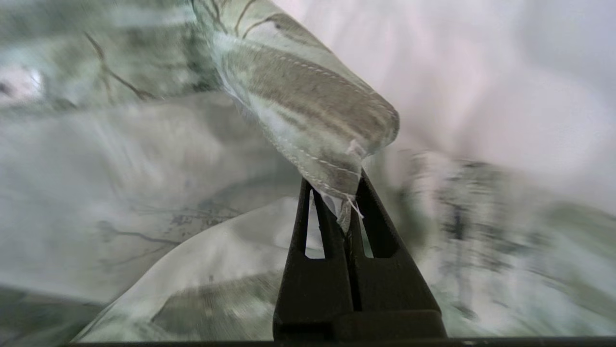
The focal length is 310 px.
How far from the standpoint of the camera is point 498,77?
0.160 meters

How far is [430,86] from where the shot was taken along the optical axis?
7.37 inches

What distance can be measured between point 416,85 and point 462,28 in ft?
0.128

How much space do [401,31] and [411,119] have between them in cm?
5.8

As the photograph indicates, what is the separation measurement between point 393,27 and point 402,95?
0.045 meters

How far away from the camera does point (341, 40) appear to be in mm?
235

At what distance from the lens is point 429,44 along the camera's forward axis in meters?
0.186

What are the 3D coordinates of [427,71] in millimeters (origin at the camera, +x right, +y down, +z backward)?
(73, -64, -188)

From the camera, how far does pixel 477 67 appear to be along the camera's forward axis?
0.552 feet

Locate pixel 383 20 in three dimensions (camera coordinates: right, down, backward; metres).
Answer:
(0.051, -0.105, -0.207)

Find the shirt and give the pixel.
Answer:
[313,101]

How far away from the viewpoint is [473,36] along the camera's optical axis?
0.168 m

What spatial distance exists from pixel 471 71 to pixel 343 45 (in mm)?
99

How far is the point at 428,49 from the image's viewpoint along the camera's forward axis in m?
0.187

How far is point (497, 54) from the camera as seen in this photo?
16.0 centimetres
